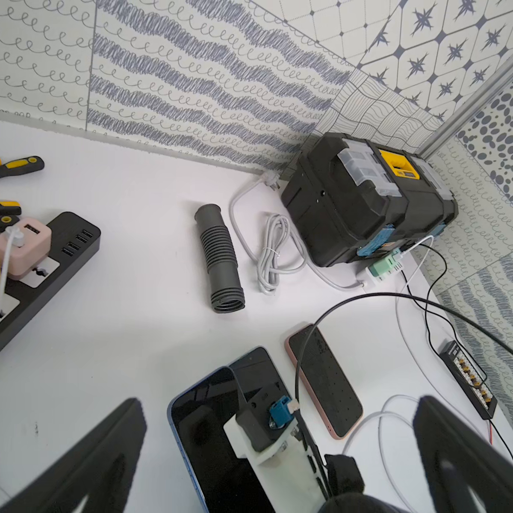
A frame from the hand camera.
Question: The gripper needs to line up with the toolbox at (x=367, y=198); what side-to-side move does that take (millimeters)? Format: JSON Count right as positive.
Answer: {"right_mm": 146}

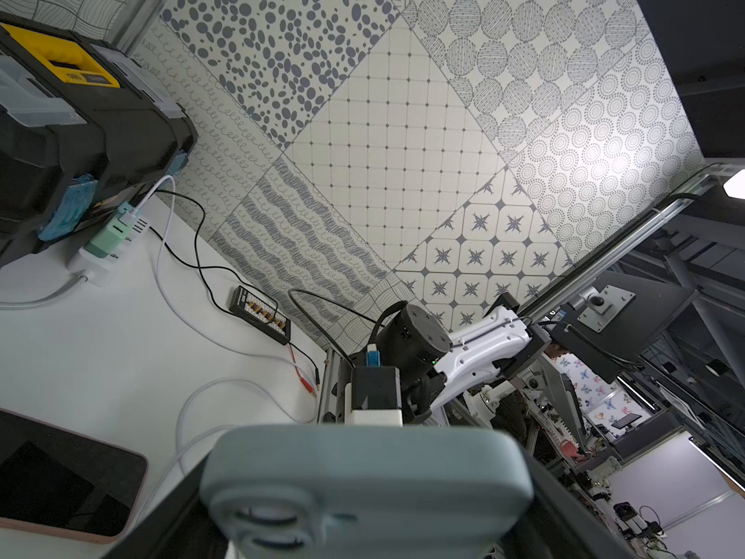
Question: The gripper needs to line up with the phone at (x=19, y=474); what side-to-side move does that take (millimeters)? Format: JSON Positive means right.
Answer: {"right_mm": -289}

